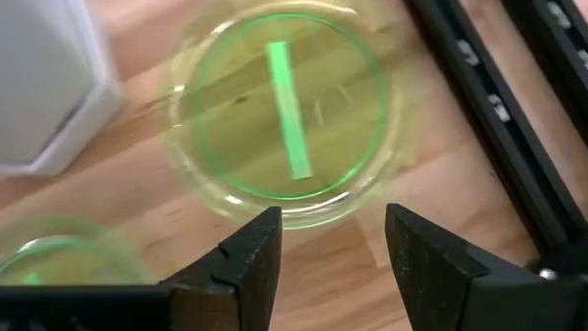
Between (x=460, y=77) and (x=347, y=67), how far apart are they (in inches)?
2.64

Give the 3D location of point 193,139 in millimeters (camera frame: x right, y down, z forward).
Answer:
(-65, -17, 208)

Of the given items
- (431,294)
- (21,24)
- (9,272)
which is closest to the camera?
(431,294)

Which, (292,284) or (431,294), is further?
(292,284)

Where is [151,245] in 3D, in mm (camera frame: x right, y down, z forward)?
(-91, 51, 205)

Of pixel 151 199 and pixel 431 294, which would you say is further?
pixel 151 199

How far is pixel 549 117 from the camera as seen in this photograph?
0.184m

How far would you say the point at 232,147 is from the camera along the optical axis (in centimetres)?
20.4

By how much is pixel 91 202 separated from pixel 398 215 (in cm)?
20.3

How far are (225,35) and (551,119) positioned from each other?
212 millimetres

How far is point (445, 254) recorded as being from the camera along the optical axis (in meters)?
0.068

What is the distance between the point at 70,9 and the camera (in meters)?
0.185

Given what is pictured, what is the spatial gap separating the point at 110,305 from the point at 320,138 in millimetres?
170

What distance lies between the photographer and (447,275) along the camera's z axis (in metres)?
0.066

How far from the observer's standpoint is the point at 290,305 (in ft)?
0.630

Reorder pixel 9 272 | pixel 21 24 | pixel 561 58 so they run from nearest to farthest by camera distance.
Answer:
pixel 21 24
pixel 561 58
pixel 9 272

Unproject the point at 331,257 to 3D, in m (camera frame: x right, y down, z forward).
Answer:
(0.023, 0.056, 0.192)

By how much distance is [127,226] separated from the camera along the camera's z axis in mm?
208

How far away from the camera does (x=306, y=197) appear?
0.196m

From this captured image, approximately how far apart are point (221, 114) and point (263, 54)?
0.047 metres

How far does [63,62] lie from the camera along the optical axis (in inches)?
6.44

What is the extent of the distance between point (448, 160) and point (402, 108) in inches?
1.69

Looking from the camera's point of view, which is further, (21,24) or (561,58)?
(561,58)
